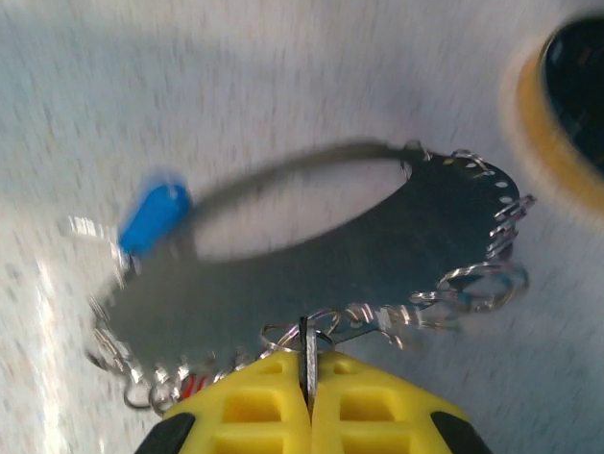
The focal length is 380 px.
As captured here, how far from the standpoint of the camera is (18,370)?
0.167 meters

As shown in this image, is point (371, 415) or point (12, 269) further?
point (12, 269)

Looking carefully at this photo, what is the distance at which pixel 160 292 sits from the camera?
0.609 feet

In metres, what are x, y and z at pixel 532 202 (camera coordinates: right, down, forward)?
(0.144, -0.015, 0.233)

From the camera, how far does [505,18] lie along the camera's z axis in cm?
27.9

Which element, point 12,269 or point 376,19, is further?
point 376,19

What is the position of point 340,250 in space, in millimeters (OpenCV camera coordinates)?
(21, 13, 205)

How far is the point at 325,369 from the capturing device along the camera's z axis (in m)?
0.080

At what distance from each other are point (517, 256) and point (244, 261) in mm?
159

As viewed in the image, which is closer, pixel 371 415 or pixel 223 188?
pixel 371 415

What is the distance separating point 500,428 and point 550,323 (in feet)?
0.216

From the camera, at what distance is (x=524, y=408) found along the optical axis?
0.634 feet

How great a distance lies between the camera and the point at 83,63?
8.59 inches

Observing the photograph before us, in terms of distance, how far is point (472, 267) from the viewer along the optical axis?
0.699 feet

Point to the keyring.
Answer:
(483, 287)

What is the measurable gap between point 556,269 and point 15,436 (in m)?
0.288

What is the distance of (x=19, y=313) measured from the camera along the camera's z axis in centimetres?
17.4

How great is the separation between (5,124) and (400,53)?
0.240 meters
